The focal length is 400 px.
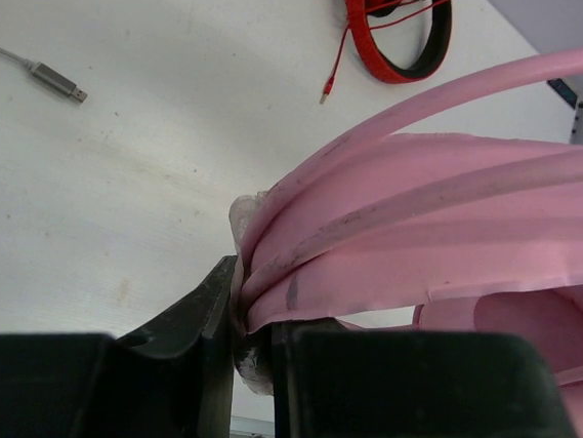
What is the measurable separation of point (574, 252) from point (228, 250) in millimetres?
392

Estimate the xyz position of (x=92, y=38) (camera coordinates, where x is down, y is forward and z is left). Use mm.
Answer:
(-172, 373, 190)

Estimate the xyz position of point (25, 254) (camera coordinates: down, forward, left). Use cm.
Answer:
(3.3, 35.0, 24.2)

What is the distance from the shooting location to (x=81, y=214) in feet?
1.223

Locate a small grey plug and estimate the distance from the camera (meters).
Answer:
[54,77], 0.348 meters

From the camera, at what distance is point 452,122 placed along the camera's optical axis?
2.067 feet

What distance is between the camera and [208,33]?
0.431m

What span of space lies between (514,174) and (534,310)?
130 mm

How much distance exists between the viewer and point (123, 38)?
387 millimetres

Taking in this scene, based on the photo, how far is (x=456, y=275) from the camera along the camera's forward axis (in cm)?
8.2

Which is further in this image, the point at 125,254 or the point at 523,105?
the point at 523,105

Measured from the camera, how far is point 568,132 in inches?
31.50

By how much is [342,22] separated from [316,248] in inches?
19.83

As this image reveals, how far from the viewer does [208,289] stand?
108 mm

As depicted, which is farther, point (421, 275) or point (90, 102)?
point (90, 102)

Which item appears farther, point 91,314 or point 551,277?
point 91,314

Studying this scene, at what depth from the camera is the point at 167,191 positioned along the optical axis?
41.4 cm

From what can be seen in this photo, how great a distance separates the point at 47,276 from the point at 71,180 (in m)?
0.092
